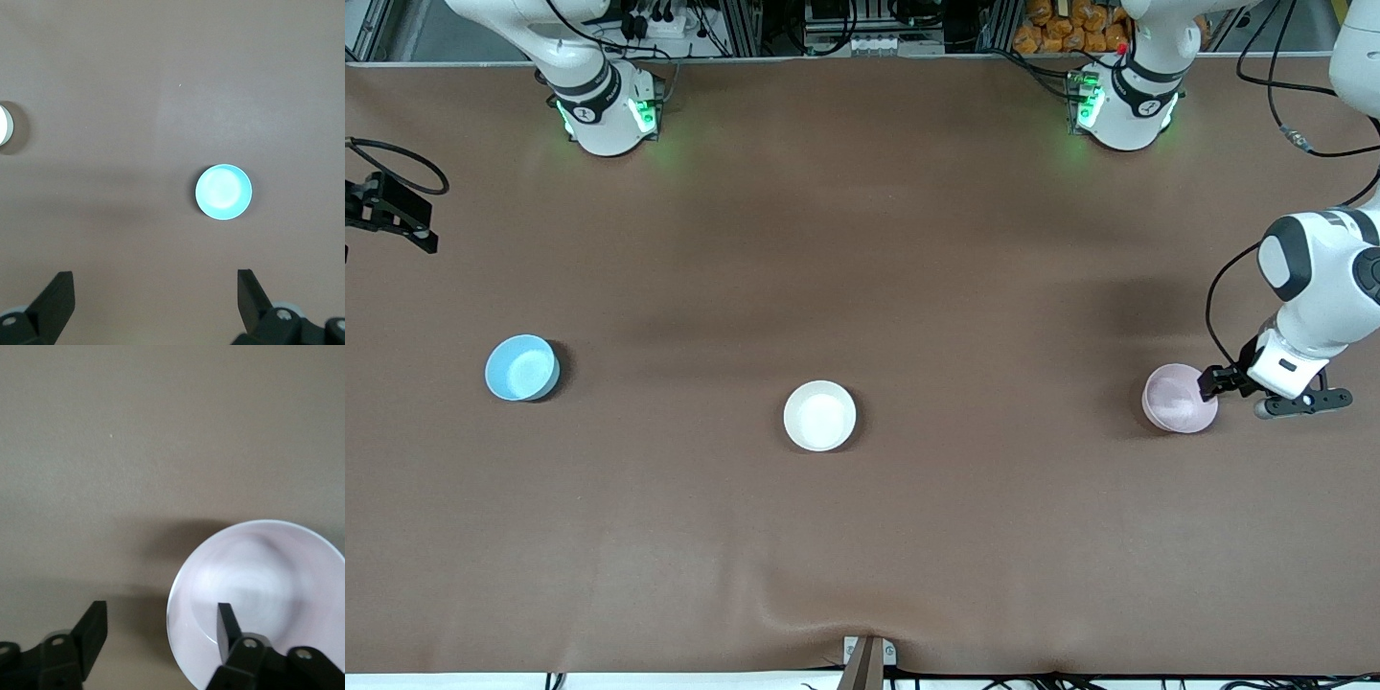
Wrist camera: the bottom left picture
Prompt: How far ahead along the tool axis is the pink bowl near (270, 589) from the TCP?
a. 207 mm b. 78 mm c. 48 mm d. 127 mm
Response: c. 48 mm

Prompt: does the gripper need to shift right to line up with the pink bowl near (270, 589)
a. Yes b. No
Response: a. Yes

